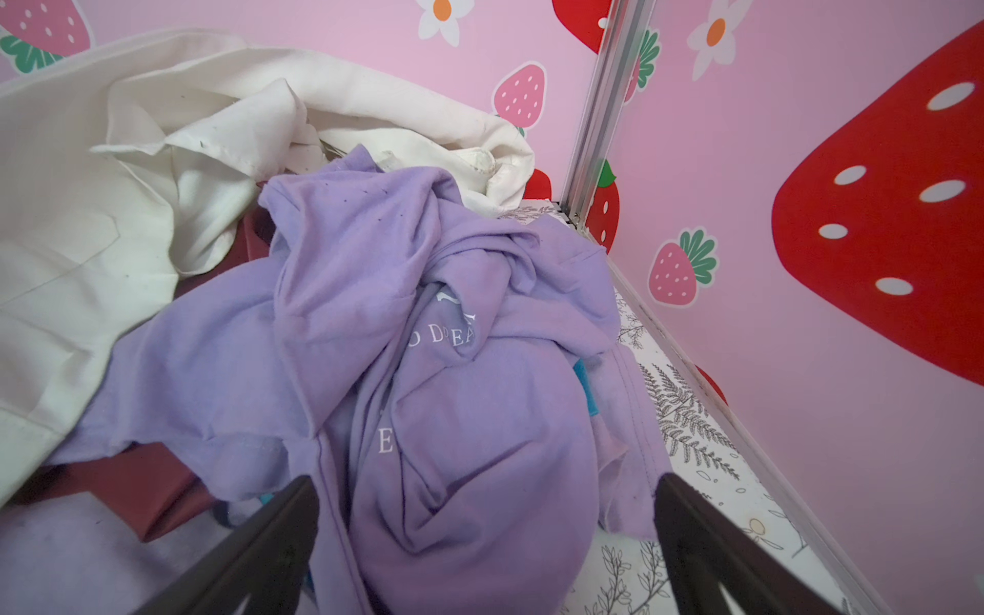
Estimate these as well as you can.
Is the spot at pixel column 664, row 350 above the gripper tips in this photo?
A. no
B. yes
B. yes
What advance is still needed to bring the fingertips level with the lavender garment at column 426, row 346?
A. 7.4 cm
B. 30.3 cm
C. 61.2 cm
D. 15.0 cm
A. 7.4 cm
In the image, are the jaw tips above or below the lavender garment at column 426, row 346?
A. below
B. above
A. below
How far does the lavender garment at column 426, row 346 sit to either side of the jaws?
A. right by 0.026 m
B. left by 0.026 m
B. left by 0.026 m
